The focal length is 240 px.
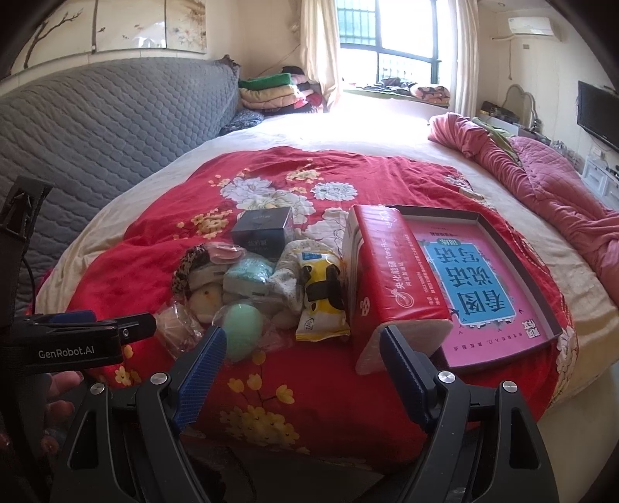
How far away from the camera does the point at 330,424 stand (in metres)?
0.19

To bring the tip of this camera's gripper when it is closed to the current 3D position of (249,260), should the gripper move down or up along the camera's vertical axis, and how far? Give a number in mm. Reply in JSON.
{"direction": "up", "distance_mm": 42}

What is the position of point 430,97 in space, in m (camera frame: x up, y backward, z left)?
(2.087, -2.125, -1.557)

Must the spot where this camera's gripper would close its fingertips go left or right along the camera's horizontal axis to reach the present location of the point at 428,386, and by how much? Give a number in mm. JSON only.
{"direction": "right", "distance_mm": 42}

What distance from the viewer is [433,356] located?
0.20 metres

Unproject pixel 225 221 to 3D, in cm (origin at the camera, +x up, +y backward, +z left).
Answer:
(8.3, -43.0, 15.0)

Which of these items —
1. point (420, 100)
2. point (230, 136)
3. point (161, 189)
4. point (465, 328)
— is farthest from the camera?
point (420, 100)

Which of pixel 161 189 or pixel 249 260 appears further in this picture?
pixel 161 189

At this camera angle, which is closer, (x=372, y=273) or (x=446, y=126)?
(x=372, y=273)

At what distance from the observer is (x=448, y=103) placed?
2120 millimetres

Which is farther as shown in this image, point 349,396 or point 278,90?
point 278,90

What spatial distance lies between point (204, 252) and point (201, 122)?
1.20m

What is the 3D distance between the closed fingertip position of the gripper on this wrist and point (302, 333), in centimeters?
10.4

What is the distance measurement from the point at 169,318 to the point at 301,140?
35.89 inches

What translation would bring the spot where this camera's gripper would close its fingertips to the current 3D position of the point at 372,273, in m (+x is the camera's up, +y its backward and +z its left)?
(0.029, -0.072, -0.057)

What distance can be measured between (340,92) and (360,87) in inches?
22.27

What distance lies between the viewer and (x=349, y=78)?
2.54 metres

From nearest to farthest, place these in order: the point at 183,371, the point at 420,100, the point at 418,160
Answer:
1. the point at 183,371
2. the point at 418,160
3. the point at 420,100

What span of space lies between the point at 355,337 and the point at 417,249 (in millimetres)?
108

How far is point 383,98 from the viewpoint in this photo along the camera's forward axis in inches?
89.36

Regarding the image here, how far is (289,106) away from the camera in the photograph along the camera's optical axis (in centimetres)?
163.9

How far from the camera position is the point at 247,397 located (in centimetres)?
20.4

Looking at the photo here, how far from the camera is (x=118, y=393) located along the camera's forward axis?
0.200ft

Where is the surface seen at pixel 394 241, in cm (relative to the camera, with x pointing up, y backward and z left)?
(2.4, -23.4, -9.2)

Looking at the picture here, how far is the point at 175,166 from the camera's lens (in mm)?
755

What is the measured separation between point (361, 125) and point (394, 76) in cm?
260.1

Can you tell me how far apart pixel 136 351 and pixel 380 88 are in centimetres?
342.2
